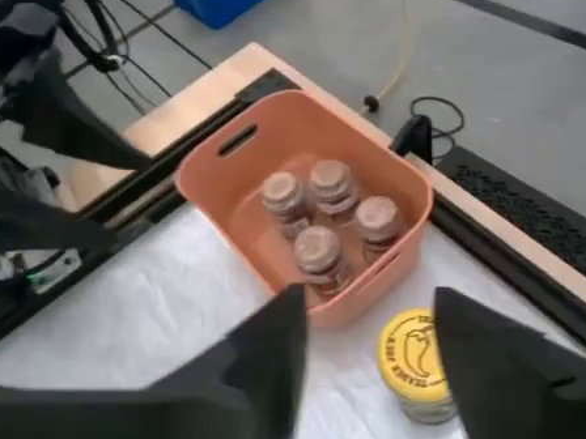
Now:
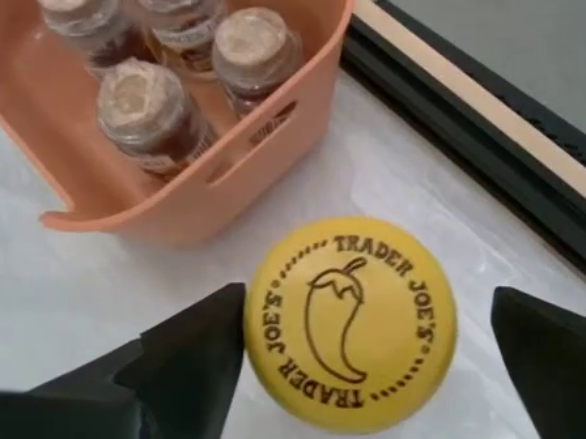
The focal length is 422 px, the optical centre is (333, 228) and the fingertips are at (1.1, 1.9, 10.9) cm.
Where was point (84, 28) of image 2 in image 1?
[284, 206]
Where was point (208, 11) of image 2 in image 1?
[350, 193]
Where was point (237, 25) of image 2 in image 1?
[369, 206]
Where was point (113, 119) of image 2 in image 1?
[302, 256]
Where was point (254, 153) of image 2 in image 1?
[379, 276]
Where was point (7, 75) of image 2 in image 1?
[229, 226]
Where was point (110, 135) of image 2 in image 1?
[298, 264]
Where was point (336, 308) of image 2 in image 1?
[418, 347]
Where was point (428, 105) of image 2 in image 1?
[480, 243]
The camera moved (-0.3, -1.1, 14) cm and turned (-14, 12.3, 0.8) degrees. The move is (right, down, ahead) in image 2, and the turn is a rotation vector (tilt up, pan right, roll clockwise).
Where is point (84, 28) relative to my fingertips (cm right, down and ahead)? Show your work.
In image 1: (284, 206)
Lens distortion: small
Without the rotation = (284, 206) rotated by (14, -12.3, -0.8) degrees = (182, 96)
Shift in x = 182 - 84 = 98 px
Pixels from centre = 182 - 333 = -151 px
Depth = (focal length * move right - pixels from centre * move ahead) / shift = (422 * (-0.3) - (-151) * 14) / 98 = (-126.6 - (-2114)) / 98 = 1987.4 / 98 = 20.3 cm
Right of the camera ~ -12.2 cm
Down from the camera ~ -9.8 cm
From the fingertips = (right, down, depth) - fingertips = (-12.2, -9.8, 20.3) - (1.1, 1.9, 10.9) = (-13.3, -11.7, 9.4) cm
Would the fingertips close on that exact spot? no
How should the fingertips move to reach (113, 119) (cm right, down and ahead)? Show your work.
In image 1: (302, 256)
Lens distortion: small
Without the rotation = (302, 256) rotated by (14, -12.3, -0.8) degrees = (206, 152)
Shift in x = 206 - 113 = 93 px
Pixels from centre = 206 - 333 = -127 px
Depth = (focal length * move right - pixels from centre * move ahead) / shift = (422 * (-0.3) - (-127) * 14) / 93 = (-126.6 - (-1778)) / 93 = 1651.4 / 93 = 17.8 cm
Right of the camera ~ -9.5 cm
Down from the camera ~ -4.6 cm
From the fingertips = (right, down, depth) - fingertips = (-9.5, -4.6, 17.8) - (1.1, 1.9, 10.9) = (-10.6, -6.5, 6.9) cm
Would the fingertips close on that exact spot? no
